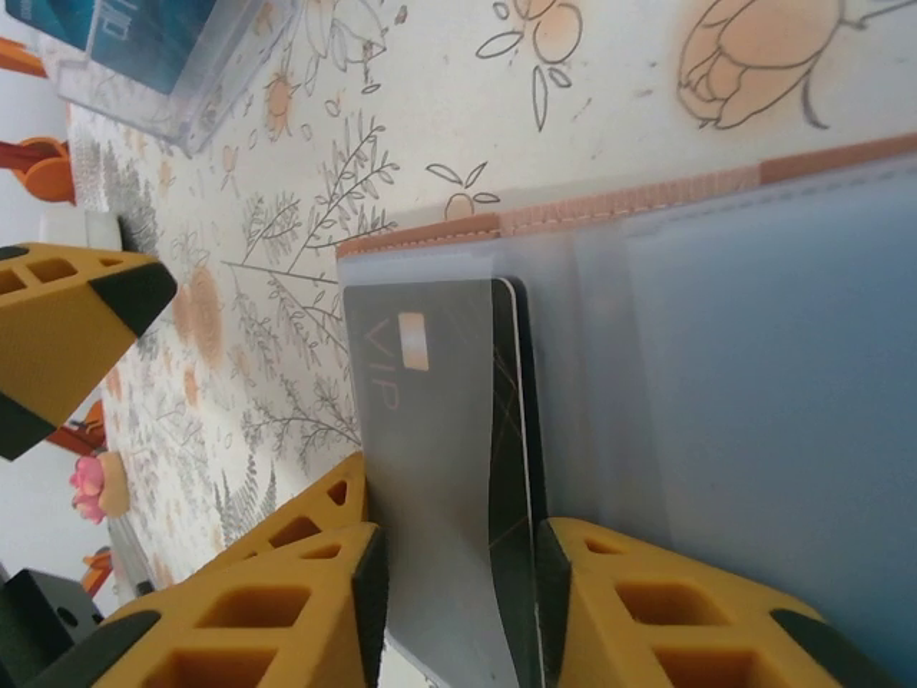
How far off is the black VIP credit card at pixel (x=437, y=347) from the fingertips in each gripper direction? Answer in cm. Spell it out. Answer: Left zero centimetres; up three centimetres; forward two centimetres.
